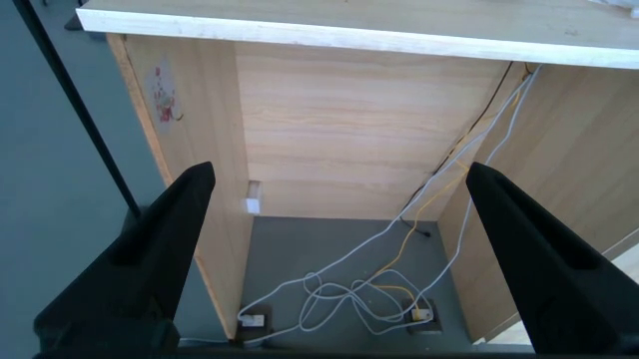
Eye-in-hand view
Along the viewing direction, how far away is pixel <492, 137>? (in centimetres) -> 98.1 cm.
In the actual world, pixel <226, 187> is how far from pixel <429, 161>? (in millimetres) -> 652 mm.
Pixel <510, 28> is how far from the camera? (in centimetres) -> 30.6 cm.
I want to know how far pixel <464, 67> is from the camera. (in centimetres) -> 85.5 cm.
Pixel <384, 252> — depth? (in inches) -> 48.5 in.
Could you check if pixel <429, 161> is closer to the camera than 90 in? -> Yes.
